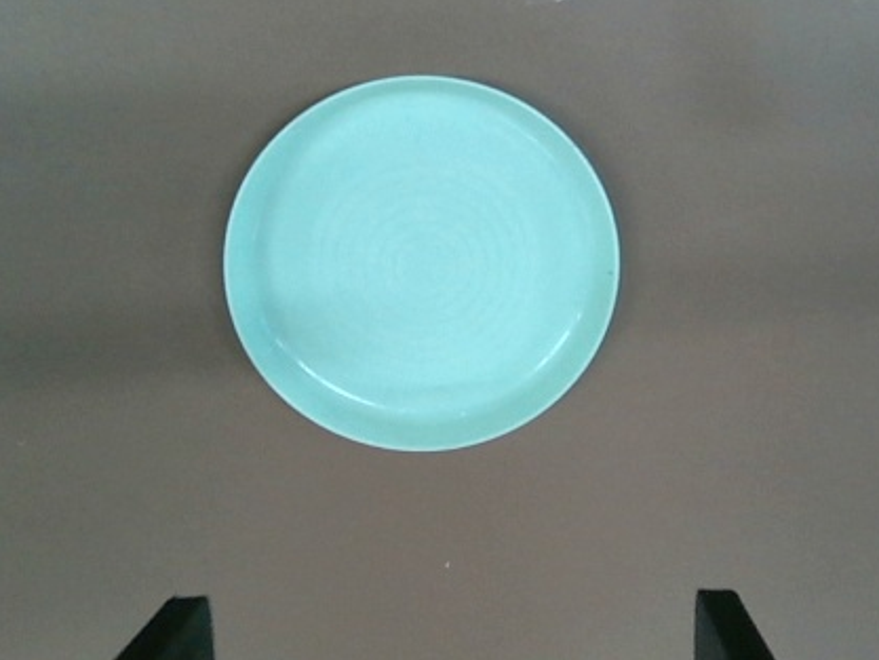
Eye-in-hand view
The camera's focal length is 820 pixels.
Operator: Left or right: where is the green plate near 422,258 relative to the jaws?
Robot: Left.
